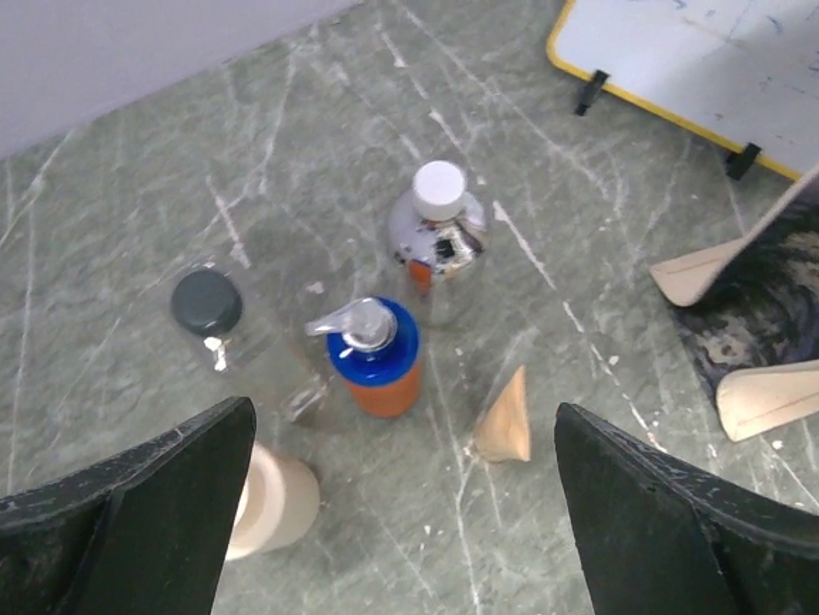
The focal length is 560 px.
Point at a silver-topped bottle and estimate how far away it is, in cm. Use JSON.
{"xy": [435, 223], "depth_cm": 34.6}
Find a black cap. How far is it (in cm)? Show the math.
Pixel: (206, 301)
Edges: (182, 279), (231, 328)
Span in the image = √((231 − 182)² + (328 − 279)²) = 69 px
True span ≈ 3.7 cm
Depth = focal length × true span ÷ span in the image = 560 × 3.7 ÷ 69 = 30.0 cm
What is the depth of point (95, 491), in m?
0.087
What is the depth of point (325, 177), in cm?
51.6
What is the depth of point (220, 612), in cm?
41.3
